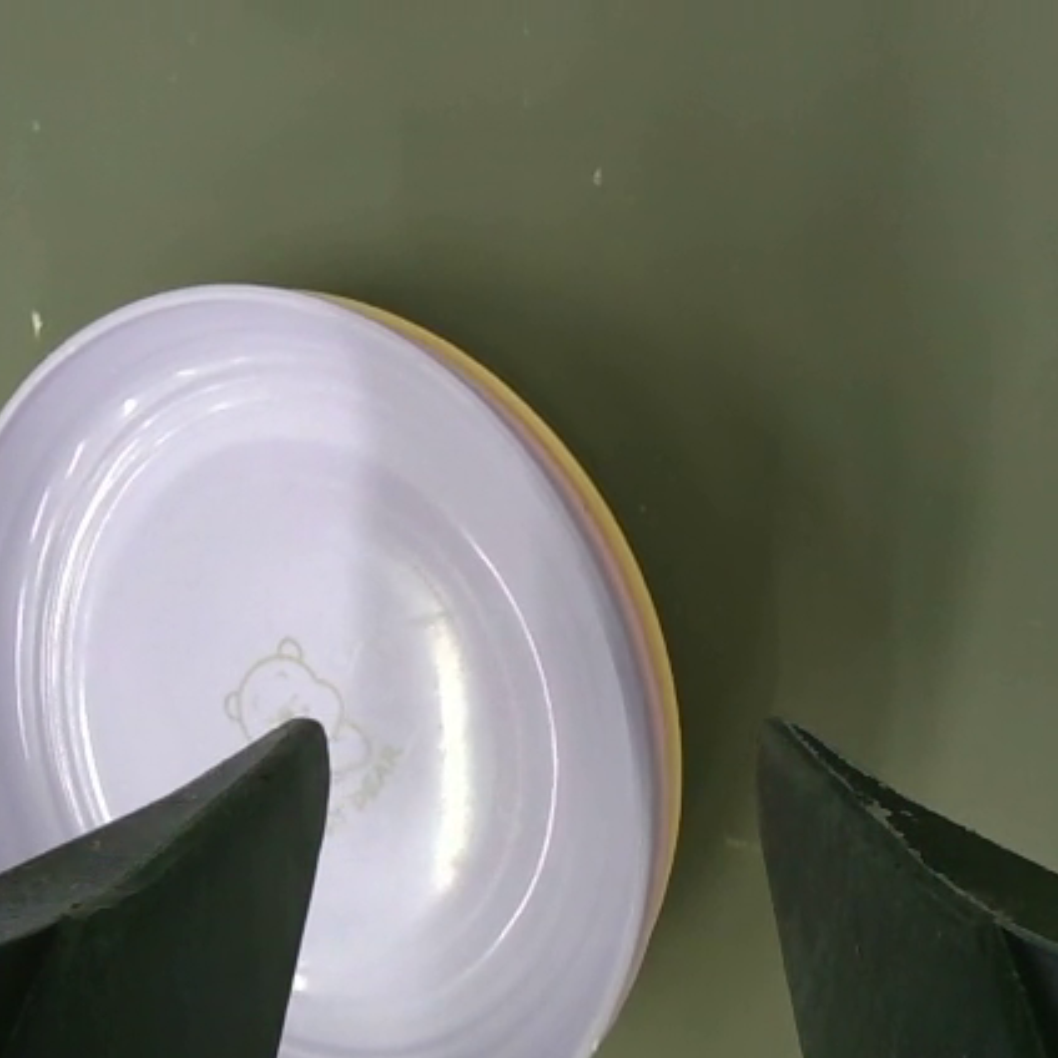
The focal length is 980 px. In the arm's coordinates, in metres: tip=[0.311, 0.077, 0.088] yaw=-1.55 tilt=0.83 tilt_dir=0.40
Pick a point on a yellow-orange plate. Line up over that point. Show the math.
Yellow-orange plate: pixel (669, 724)
Where the gripper would land: (610, 697)
Offset right in the picture ≈ 0.009 m
Offset up in the picture ≈ -0.006 m
Picture right, in the arm's axes = (cos(yaw), sin(yaw)) = (cos(-1.55), sin(-1.55)) = (0.021, -1.000)
Picture up, in the arm's axes = (-sin(yaw), cos(yaw)) = (1.000, 0.021)
Move = offset right × picture right + offset up × picture up = 0.009 × (0.021, -1.000) + (-0.006) × (1.000, 0.021) = (-0.006, -0.009) m
Target = tip + move = (0.311, 0.077) + (-0.006, -0.009) = (0.305, 0.068) m
Distance to move = √((-0.006)² + (-0.009)²) = 0.011 m
Already lined up (within 0.02 m)? 0.011 < 0.02, so yes
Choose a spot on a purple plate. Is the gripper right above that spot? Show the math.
Purple plate: pixel (263, 677)
Where the gripper would land: (610, 697)
Offset right in the picture ≈ -0.095 m
Offset up in the picture ≈ -0.008 m, after correcting for the viewing angle (in raw pixels, the point is above the landing spot)
Picture right, in the arm's axes = (cos(yaw), sin(yaw)) = (cos(-1.55), sin(-1.55)) = (0.021, -1.000)
Picture up, in the arm's axes = (-sin(yaw), cos(yaw)) = (1.000, 0.021)
Move = offset right × picture right + offset up × picture up = -0.095 × (0.021, -1.000) + (-0.008) × (1.000, 0.021) = (-0.010, 0.095) m
Target = tip + move = (0.311, 0.077) + (-0.010, 0.095) = (0.301, 0.172) m
Distance to move = √((-0.010)² + 0.095²) = 0.096 m
Lined up (within 0.02 m)? 0.096 ≥ 0.02, so no
